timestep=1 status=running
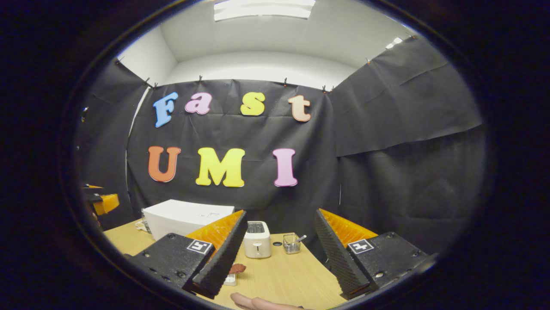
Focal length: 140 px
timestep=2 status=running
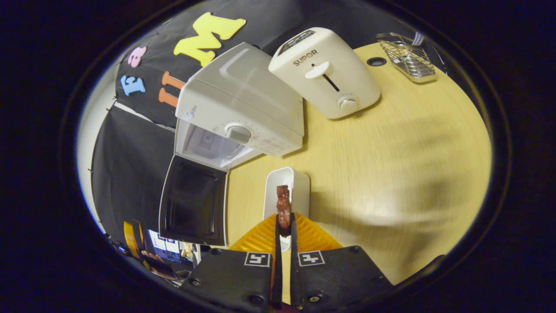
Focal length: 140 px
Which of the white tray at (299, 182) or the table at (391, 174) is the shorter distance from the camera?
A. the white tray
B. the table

B

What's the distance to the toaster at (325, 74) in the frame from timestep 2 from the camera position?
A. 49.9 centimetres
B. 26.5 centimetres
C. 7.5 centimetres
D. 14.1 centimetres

D

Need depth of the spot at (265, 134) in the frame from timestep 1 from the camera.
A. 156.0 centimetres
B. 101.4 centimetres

B

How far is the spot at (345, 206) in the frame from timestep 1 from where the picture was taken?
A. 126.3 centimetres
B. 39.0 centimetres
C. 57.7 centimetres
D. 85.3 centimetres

D

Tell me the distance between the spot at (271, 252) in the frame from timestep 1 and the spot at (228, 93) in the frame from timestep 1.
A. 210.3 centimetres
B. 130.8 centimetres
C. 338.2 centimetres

B

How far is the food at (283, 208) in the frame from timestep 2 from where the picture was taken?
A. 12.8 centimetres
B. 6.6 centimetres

A

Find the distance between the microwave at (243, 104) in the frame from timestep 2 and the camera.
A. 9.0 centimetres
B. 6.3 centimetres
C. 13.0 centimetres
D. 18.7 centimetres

D

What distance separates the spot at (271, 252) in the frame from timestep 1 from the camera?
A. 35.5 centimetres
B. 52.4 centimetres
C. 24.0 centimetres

B

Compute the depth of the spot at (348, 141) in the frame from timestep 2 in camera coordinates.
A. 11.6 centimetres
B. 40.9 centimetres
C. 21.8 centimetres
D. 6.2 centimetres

C

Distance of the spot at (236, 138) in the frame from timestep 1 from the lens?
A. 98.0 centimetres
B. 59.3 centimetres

A

